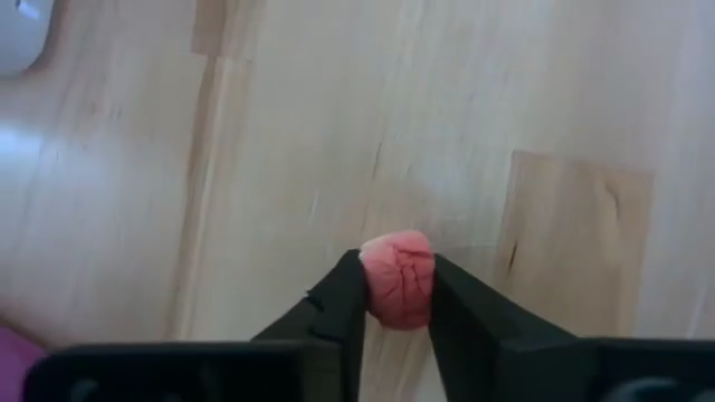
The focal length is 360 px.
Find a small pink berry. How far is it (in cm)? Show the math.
Position in the image: (398, 278)
Endpoints: (393, 232), (408, 329)
Size in the image = √((408 - 393)² + (329 - 232)²) = 98 px
True size ≈ 2.6 cm
Depth = focal length × true size / size in the image = 360 × 2.6 / 98 = 9.6 cm
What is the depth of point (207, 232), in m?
0.128
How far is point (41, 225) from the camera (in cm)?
13.3
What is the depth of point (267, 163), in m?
0.127
